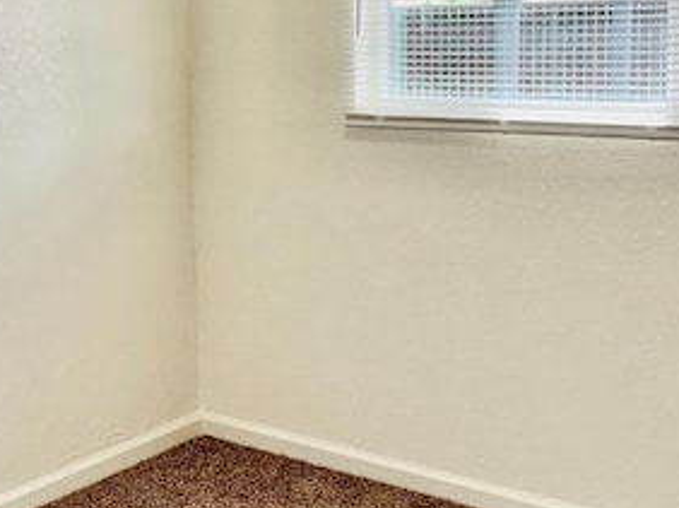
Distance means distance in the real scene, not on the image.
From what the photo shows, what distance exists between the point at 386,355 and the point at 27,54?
1318mm

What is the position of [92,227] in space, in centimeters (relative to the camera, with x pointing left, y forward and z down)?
(72, 318, -8)

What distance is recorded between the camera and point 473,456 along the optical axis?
315 centimetres

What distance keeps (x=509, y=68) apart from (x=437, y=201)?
413mm

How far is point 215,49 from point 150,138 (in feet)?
1.13

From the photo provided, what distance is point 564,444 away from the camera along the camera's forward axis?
9.83 ft

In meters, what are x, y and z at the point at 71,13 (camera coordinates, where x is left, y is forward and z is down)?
(0.75, 3.00, -0.67)

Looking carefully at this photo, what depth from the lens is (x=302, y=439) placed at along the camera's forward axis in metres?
3.45

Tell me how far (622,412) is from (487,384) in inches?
14.3

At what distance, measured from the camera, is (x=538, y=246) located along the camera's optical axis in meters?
2.93

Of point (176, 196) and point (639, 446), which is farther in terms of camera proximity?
point (176, 196)

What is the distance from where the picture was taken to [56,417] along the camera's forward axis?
314 cm

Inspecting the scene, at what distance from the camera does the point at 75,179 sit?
10.2 feet

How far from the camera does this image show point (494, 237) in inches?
118

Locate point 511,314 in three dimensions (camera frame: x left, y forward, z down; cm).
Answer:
(-45, 301, 15)

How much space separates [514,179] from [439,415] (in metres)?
0.71

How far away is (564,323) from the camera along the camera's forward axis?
2.93 meters

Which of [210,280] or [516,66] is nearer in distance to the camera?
[516,66]

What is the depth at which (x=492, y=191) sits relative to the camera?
2975 mm

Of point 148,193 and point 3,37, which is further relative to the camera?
point 148,193

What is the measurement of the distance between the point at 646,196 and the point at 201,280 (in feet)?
4.77
